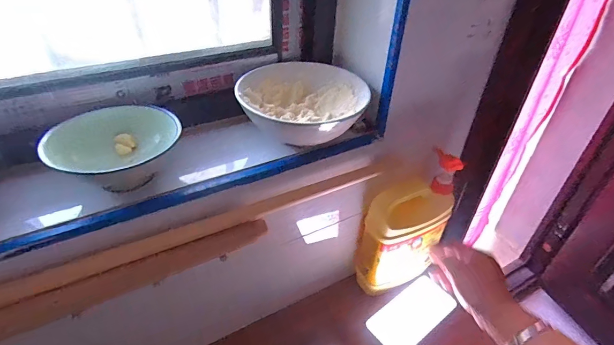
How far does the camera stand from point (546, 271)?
144.0 cm

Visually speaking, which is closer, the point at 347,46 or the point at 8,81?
the point at 8,81

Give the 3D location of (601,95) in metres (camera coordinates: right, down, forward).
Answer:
(1.013, -0.264, 1.258)

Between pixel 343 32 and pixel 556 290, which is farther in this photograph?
pixel 556 290

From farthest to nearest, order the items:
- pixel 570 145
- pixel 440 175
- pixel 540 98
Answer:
pixel 570 145 > pixel 540 98 > pixel 440 175

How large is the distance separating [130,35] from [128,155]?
0.828ft

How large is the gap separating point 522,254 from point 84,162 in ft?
5.438

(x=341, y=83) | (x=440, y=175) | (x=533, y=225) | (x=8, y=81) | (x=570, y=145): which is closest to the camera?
(x=8, y=81)

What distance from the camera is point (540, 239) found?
144.6cm

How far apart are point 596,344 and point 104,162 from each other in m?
1.686

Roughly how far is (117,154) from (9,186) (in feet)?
0.410

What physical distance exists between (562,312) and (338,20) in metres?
1.501

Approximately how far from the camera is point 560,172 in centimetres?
141.4

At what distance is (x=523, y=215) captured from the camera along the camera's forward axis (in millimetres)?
1544

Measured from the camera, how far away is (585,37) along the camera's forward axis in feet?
3.857

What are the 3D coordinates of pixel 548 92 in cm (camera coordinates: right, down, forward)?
(83.2, -27.4, 126.3)

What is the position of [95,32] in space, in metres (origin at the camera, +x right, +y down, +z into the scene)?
(-0.321, -0.212, 0.556)

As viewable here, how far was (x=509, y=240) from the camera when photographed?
160.2 cm

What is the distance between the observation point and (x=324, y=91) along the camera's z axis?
0.502 m

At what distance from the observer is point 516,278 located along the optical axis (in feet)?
5.112

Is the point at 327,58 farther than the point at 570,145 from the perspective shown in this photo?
No

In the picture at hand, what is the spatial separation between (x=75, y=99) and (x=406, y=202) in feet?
1.467

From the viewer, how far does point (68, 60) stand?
1.655ft
